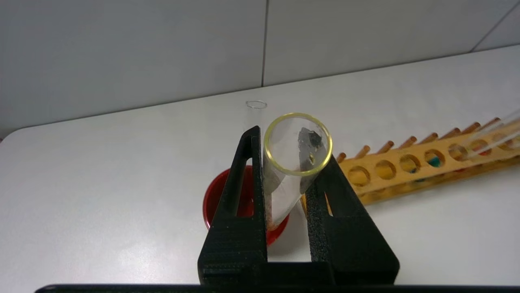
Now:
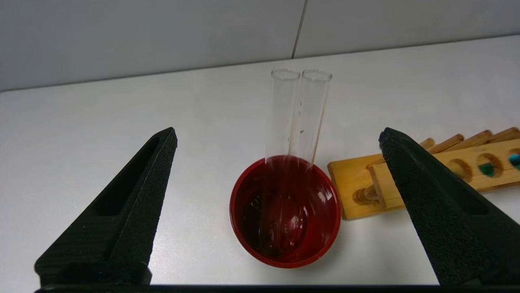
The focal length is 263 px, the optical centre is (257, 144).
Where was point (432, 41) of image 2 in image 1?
[382, 65]
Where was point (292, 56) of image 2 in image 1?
[262, 84]
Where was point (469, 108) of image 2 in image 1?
[415, 118]
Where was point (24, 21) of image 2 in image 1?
[42, 71]
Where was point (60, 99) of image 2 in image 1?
[67, 130]
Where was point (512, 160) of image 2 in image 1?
[432, 159]
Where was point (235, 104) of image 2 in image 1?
[214, 127]
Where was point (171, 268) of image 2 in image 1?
[161, 266]
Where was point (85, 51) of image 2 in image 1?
[89, 90]
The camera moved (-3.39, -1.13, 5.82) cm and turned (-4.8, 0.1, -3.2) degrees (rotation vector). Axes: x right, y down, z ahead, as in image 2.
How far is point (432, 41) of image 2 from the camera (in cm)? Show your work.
Same point in image 1: (382, 65)
Lens distortion: small
With the camera's turn undone = (382, 65) rotated by (4.8, -0.1, 3.2) degrees = (390, 48)
Parallax in x = 390 − 432 = -42 px
Pixels from centre = 390 − 257 = 133 px
Depth = (focal length × move right − pixels from centre × move ahead) ÷ parallax = (263 × (-3.39) − 133 × 5.82) ÷ (-42) = (-891.57 − 774.06) ÷ (-42) = -1665.63 ÷ (-42) = 39.7 cm
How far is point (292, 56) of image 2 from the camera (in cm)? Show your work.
Same point in image 1: (262, 84)
Lens distortion: small
With the camera's turn undone = (262, 84) rotated by (4.8, -0.1, 3.2) degrees = (266, 61)
Parallax in x = 266 − 292 = -26 px
Pixels from centre = 266 − 257 = 9 px
Depth = (focal length × move right − pixels from centre × move ahead) ÷ parallax = (263 × (-3.39) − 9 × 5.82) ÷ (-26) = (-891.57 − 52.38) ÷ (-26) = -943.95 ÷ (-26) = 36.3 cm
